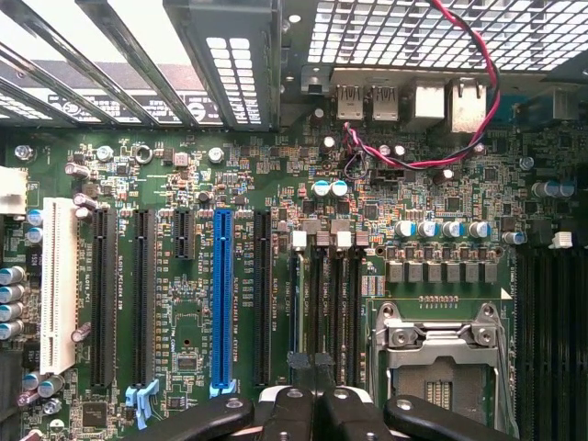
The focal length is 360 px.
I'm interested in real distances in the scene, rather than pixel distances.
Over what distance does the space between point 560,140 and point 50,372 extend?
29.9 cm

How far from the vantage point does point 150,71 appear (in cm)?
12.4

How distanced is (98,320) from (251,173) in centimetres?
10.9

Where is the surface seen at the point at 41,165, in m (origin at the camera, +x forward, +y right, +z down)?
(0.191, -0.134, -0.031)

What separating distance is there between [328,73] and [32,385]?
0.213m

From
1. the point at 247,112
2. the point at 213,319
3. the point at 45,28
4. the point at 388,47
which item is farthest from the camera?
the point at 213,319

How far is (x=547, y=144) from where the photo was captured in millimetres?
204

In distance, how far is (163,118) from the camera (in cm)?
18.3

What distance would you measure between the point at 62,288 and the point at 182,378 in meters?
0.077

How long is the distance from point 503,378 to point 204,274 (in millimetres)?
173

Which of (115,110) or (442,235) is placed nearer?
(115,110)

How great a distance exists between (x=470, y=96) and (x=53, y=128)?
21.4 centimetres

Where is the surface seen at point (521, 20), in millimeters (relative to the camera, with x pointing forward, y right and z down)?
(124, 79, -71)

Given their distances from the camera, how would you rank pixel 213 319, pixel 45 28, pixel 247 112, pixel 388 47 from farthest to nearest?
pixel 213 319, pixel 247 112, pixel 388 47, pixel 45 28

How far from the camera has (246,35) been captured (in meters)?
0.097

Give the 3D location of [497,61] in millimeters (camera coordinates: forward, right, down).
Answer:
(155, 88, -71)

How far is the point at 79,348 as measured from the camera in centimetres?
18.9

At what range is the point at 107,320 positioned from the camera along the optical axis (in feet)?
0.606

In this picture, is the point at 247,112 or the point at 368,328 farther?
the point at 368,328

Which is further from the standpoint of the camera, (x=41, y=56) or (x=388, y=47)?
(x=388, y=47)

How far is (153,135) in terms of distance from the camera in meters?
0.194

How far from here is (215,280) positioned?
18.6cm

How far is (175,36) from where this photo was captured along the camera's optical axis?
0.103 metres
